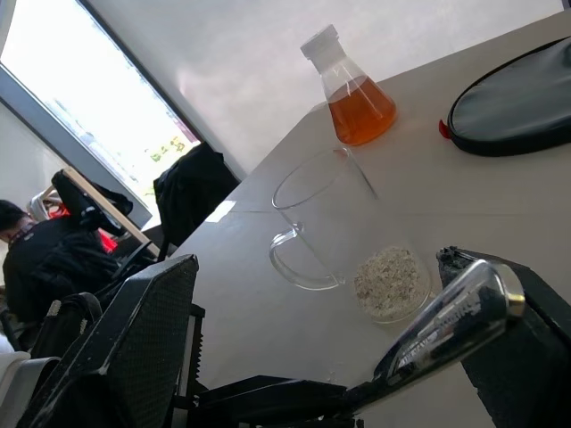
- camera-nearest of the surface at (302, 410) and the surface at (270, 18): The surface at (302, 410)
- farther of the surface at (239, 318) and the surface at (428, 111): The surface at (428, 111)
- the surface at (250, 204) range from camera: 66.5 centimeters
- depth order the surface at (153, 286) vs the surface at (487, 154) - farther: The surface at (487, 154)
- the surface at (487, 154) / the surface at (250, 204) distance: 41.8 centimeters
